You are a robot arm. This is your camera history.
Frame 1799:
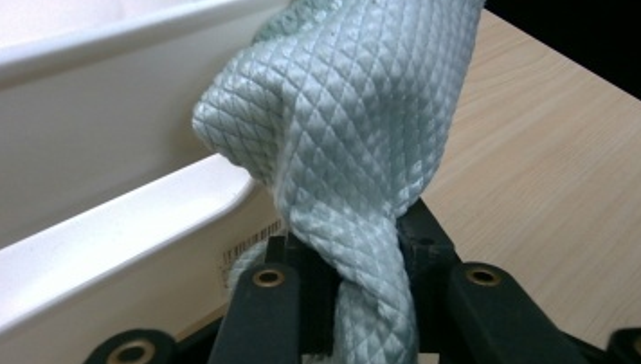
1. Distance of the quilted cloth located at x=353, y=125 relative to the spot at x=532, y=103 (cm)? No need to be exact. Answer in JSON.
{"value_cm": 30}
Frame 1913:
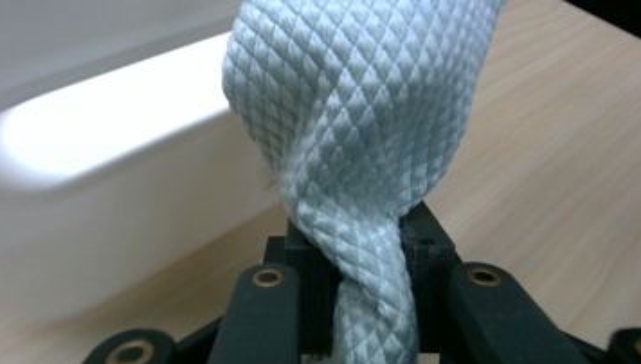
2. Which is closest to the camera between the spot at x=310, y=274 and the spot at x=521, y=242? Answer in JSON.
{"value": "spot at x=310, y=274"}
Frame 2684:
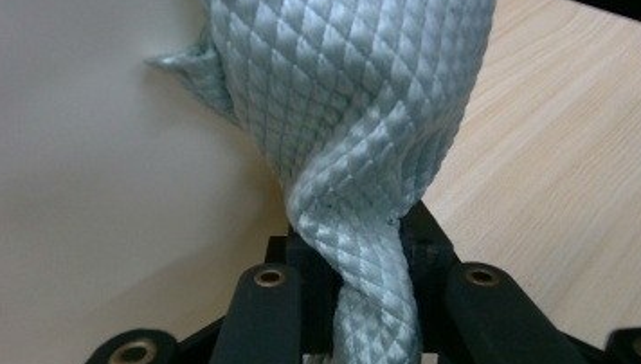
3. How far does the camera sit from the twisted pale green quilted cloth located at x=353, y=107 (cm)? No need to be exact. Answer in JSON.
{"value_cm": 7}
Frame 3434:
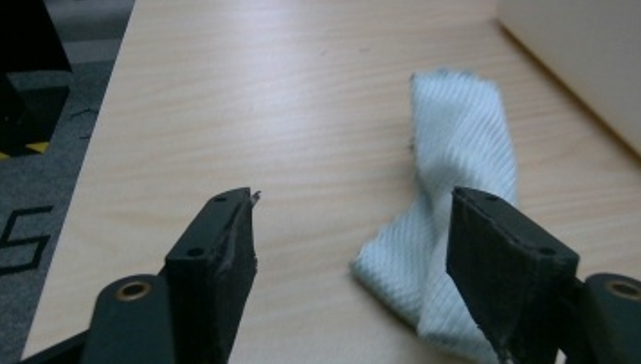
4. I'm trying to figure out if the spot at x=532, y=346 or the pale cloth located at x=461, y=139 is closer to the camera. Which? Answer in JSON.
{"value": "spot at x=532, y=346"}
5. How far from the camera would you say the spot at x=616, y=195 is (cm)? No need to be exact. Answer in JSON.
{"value_cm": 20}
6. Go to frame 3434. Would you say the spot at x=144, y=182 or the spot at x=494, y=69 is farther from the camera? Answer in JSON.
{"value": "spot at x=494, y=69"}
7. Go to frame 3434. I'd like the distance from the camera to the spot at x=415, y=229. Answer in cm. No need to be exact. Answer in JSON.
{"value_cm": 18}
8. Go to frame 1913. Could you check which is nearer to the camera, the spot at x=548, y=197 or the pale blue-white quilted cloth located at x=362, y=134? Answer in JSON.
{"value": "pale blue-white quilted cloth located at x=362, y=134"}
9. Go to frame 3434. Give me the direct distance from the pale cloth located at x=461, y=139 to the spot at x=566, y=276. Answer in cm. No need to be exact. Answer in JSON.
{"value_cm": 11}
